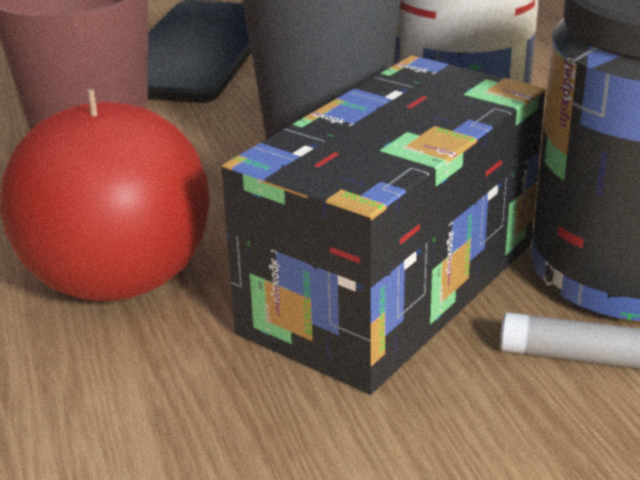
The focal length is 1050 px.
Prompt: The phone at (x=196, y=51) vs the box at (x=381, y=216): is the first one farther from the camera?
Response: yes

Prompt: what depth is pixel (x=374, y=424) at
(in centimeters)
Response: roughly 36.7 cm

Prompt: For this image, determine the depth of pixel (x=197, y=117). (in centimeters)
Response: roughly 58.8 cm

